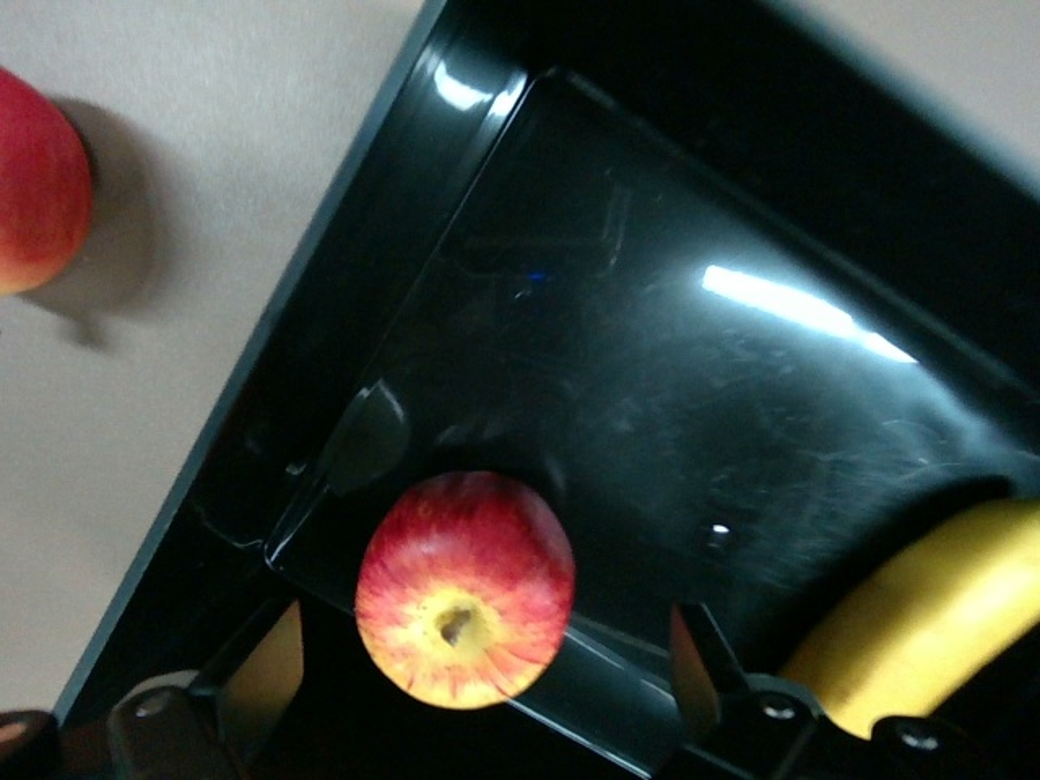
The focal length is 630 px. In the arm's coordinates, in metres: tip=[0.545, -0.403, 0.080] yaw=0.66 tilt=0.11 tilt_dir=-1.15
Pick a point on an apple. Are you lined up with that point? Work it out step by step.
Apple: pixel (465, 589)
Spot straight below the gripper: (491, 598)
Gap right in the picture ≈ -0.008 m
Gap up in the picture ≈ 0.003 m
Picture right, in the arm's axes = (cos(yaw), sin(yaw)) = (cos(0.66), sin(0.66)) = (0.790, 0.613)
Picture up, in the arm's axes = (-sin(yaw), cos(yaw)) = (-0.613, 0.790)
Move = gap right × picture right + gap up × picture up = -0.008 × (0.790, 0.613) + 0.003 × (-0.613, 0.790) = (-0.008, -0.003) m
Goal = tip + move = (0.545, -0.403) + (-0.008, -0.003) = (0.537, -0.406) m
Length of the move = √((-0.008)² + (-0.003)²) = 0.009 m
Lined up (within 0.02 m)? 0.009 < 0.02, so yes
